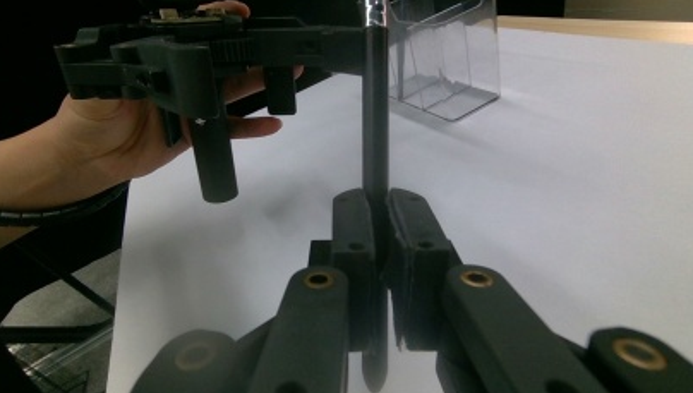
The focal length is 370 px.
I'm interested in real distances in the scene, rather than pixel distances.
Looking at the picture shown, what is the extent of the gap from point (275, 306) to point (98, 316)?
1366 mm

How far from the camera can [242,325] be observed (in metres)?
0.219

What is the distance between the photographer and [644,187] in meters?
0.207

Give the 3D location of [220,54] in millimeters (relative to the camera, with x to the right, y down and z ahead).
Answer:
(-68, -77, 200)

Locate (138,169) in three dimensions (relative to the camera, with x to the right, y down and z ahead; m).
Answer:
(-0.137, -0.018, 0.243)

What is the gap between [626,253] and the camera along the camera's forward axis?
0.588 ft

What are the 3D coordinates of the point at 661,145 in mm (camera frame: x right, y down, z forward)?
(194, -32, 229)

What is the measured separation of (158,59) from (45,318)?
5.597 ft

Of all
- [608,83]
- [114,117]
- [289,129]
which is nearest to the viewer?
[114,117]

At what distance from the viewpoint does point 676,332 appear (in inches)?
5.78

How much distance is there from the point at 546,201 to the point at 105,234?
58.38 inches

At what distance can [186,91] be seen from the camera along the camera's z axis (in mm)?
121

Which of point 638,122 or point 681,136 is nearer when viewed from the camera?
point 681,136

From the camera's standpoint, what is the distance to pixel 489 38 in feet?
0.991

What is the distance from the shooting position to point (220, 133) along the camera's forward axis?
0.747ft

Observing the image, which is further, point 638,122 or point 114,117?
point 638,122

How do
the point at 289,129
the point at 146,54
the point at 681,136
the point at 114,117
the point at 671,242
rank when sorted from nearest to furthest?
the point at 146,54 < the point at 671,242 < the point at 114,117 < the point at 681,136 < the point at 289,129

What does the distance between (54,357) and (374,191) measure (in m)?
1.531

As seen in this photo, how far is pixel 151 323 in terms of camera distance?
0.244 metres

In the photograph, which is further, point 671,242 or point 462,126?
point 462,126

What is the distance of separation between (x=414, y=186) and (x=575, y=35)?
272mm

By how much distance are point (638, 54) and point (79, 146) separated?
1.413ft

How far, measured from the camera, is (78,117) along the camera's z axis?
0.205m
